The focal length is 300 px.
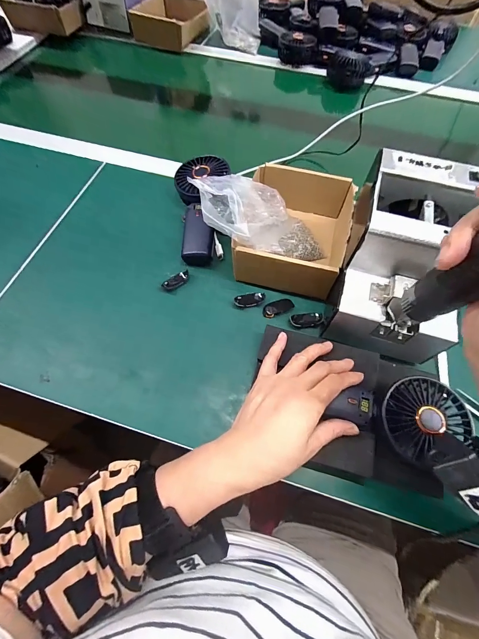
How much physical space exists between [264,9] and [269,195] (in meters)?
0.779

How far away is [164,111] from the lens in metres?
1.255

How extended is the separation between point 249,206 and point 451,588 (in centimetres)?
65.3

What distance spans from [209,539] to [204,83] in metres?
1.082

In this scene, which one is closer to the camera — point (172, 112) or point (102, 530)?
point (102, 530)

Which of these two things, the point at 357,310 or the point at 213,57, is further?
the point at 213,57

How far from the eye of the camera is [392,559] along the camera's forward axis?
45.9cm

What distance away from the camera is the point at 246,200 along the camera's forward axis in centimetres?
37.9

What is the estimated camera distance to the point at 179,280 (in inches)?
16.86

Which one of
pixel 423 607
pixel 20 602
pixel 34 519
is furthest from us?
pixel 423 607

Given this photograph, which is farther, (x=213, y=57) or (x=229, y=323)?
(x=213, y=57)

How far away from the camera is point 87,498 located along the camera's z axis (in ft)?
0.850

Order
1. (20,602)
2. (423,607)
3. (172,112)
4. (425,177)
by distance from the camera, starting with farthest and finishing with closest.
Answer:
1. (172,112)
2. (423,607)
3. (425,177)
4. (20,602)

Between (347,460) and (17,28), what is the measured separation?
3.985 ft

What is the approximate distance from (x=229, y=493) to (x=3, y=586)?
175 mm

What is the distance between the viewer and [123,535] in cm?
23.8

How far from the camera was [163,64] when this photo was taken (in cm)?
81.3

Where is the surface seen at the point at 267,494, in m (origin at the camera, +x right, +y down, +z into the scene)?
(0.049, 0.304, 0.526)

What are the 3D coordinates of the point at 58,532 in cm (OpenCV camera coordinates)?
(-14.6, 17.1, 24.4)

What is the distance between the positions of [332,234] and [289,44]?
0.557 m

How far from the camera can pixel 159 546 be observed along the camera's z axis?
0.817 ft

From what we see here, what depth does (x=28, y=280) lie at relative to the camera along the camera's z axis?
44.3cm

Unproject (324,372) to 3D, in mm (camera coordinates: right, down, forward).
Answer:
(86, 53, 306)
